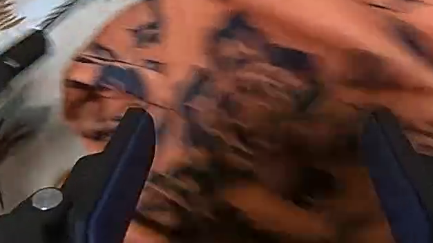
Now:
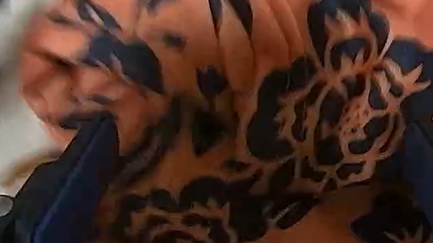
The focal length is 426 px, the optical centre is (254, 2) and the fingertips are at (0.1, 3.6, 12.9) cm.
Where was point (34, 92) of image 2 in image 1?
[73, 116]
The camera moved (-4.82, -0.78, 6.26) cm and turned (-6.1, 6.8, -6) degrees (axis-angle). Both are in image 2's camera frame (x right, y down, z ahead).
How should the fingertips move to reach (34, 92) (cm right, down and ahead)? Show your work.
Same point in image 1: (73, 116)
Lens distortion: large, but it has little effect on this depth
Without the rotation = (73, 116) rotated by (6.1, -6.8, 6) degrees = (5, 51)
Shift in y = 51 - 92 = -41 px
Pixels from centre = 51 - 2 = 49 px
Depth = (focal length * move down - pixels from centre * move ahead) / shift = (426 * (-0.78) - 49 * 6.26) / (-41) = (-332.28 - 306.74) / (-41) = -639.02 / (-41) = 15.6 cm
Right of the camera: about -9.1 cm
Down from the camera: about 3.7 cm
Offset = (right, down, depth) - fingertips = (-9.1, 3.7, 15.6) - (0.1, 3.6, 12.9) = (-9.2, 0.1, 2.7) cm
If I closed now, would that point be between the fingertips? no
